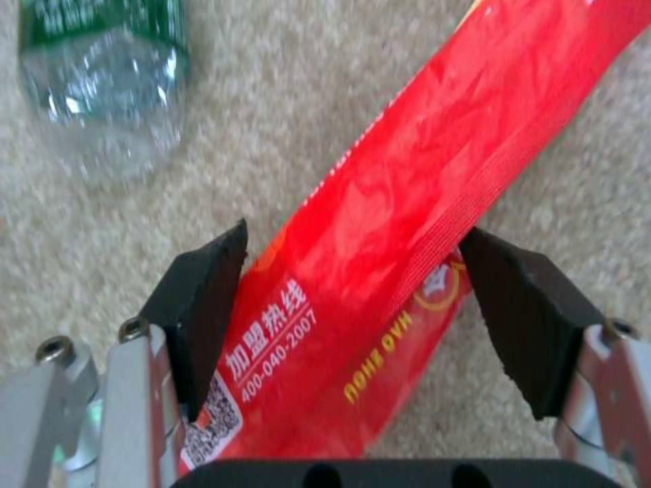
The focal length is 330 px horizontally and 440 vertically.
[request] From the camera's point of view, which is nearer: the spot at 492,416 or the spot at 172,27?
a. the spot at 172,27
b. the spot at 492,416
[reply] b
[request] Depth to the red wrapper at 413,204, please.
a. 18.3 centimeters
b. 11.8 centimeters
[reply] b
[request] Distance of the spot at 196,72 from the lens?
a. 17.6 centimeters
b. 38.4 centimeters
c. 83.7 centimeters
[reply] a
